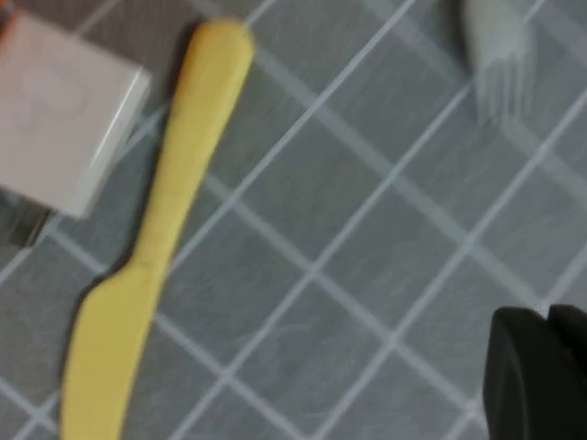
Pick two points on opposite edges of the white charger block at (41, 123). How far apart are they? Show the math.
Physical size ≈ 5.0 cm
Edges: (10, 191), (81, 38)
Apparent size = √((81 - 10)² + (191 - 38)²) = 169 px
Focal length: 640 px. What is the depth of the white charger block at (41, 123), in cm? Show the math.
Distance = focal length × physical size / apparent size = 640 × 5.0 / 169 = 18.9 cm
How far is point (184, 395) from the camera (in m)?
0.243
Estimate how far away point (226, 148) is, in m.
0.253
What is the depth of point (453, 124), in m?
0.277
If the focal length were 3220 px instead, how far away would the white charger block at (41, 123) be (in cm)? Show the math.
Distance = focal length × physical size / apparent size = 3220 × 5.0 / 169 = 95.3 cm
